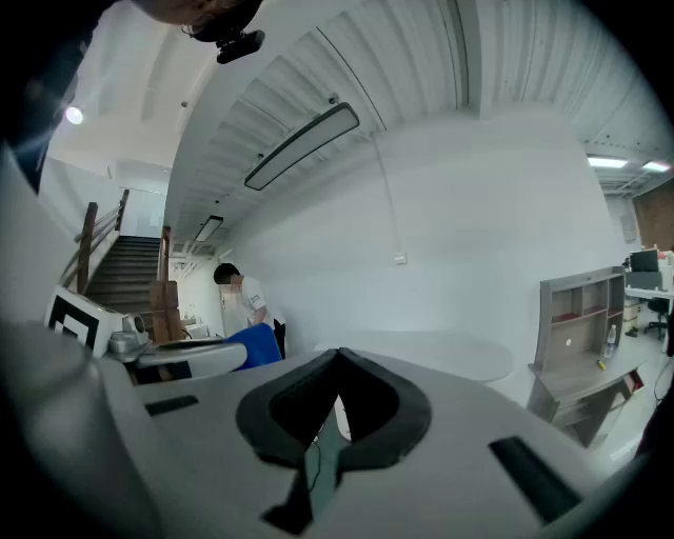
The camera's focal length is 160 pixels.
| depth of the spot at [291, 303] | 1.878m |
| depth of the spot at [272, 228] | 2.110m |
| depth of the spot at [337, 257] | 1.521m |
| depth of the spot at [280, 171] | 1.228m |
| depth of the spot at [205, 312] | 4.002m |
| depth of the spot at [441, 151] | 0.977m |
